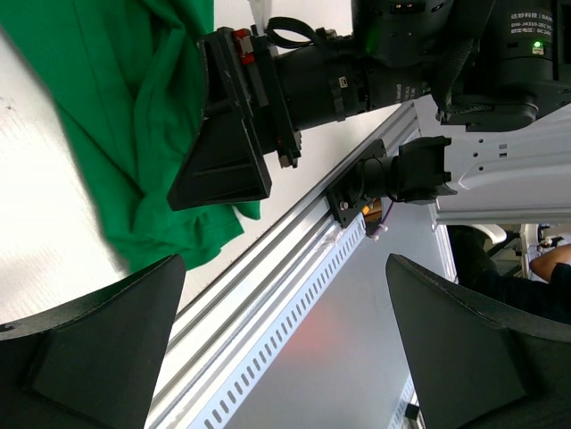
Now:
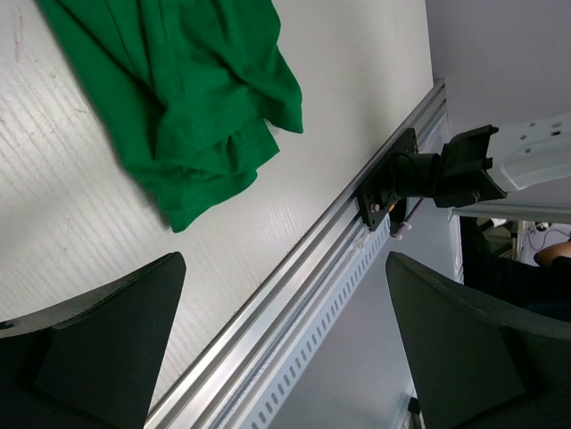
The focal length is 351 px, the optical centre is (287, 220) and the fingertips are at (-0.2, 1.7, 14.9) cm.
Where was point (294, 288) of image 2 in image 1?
[264, 272]
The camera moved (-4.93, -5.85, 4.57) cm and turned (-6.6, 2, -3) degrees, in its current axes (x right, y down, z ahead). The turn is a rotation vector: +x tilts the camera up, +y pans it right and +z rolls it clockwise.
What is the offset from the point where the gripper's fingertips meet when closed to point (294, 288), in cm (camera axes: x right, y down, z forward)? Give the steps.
Same point in image 1: (264, 272)
Lens distortion: small
Without the rotation = (264, 272) rotated by (6.6, -2, 3) degrees = (250, 230)
Parallax in y = 230 − 288 = -58 px
Pixels from centre = 230 − 220 = 10 px
Depth = (focal length × move down − pixels from centre × move ahead) ÷ parallax = (351 × (-5.85) − 10 × 4.57) ÷ (-58) = (-2053.35 − 45.7) ÷ (-58) = -2099.05 ÷ (-58) = 36.2 cm
Right of the camera = (x − centre x) × depth ÷ focal length = (294 − 287) × 36.2 ÷ 351 = 0.7 cm
Down from the camera = (y − centre y) × depth ÷ focal length = (288 − 220) × 36.2 ÷ 351 = 7.0 cm
From the fingertips = (right, down, depth) − fingertips = (0.7, 7.0, 36.2) − (-0.2, 1.7, 14.9) = (0.9, 5.3, 21.3) cm
Between the fingers? no
